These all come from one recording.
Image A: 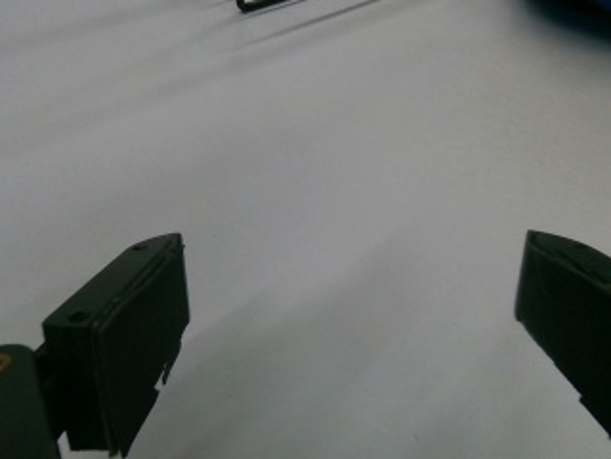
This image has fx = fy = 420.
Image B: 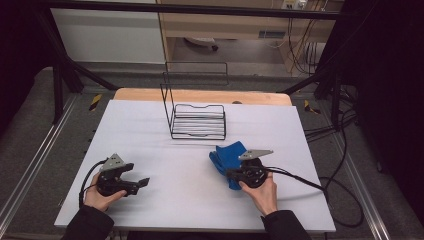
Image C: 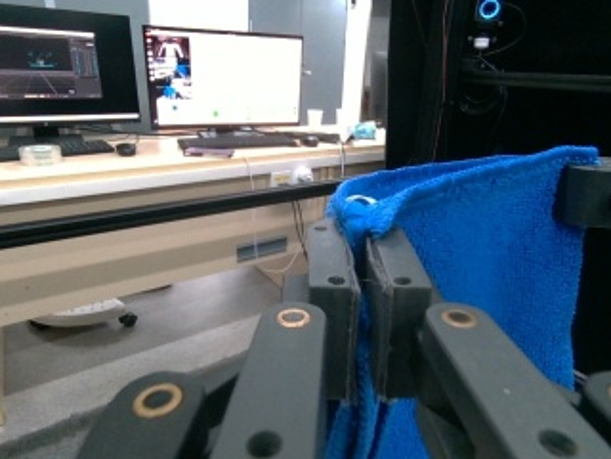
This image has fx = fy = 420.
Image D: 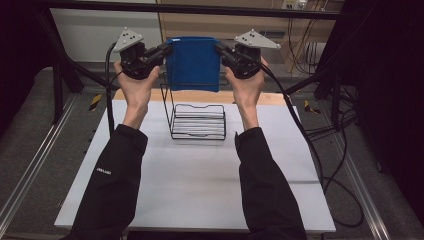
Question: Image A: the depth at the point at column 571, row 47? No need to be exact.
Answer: 10 inches

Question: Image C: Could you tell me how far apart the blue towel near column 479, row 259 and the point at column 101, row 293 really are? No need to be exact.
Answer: 54 inches

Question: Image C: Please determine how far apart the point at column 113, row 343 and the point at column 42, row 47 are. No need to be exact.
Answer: 42 inches

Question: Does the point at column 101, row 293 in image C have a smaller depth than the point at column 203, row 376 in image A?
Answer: nope

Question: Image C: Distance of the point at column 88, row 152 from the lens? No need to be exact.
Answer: 52 inches

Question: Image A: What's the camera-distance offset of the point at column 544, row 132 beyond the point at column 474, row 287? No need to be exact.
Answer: 2 inches

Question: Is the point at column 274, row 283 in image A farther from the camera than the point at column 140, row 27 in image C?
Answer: nope

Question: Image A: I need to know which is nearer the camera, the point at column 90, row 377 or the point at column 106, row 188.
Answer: the point at column 90, row 377

